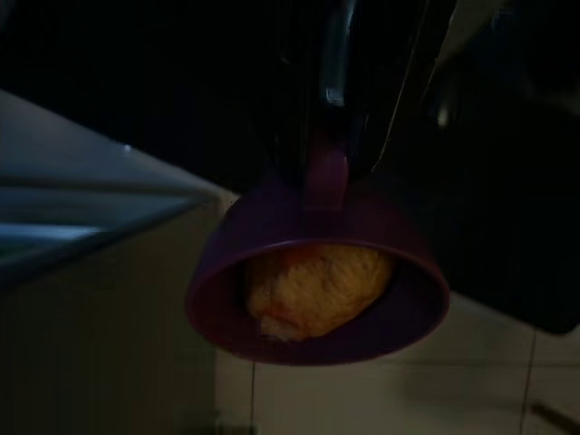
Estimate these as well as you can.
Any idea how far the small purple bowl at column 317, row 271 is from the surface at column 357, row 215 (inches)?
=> I'd say 1.5 inches.
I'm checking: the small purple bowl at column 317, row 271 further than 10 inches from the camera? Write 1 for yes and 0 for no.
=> 0
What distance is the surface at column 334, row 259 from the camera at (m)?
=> The depth is 0.123 metres.
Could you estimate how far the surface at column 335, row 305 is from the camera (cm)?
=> It's about 12.9 centimetres away.
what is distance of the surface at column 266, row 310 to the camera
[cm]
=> The surface at column 266, row 310 sits about 13.6 centimetres away.
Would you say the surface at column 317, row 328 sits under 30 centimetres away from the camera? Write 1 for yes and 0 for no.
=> 1
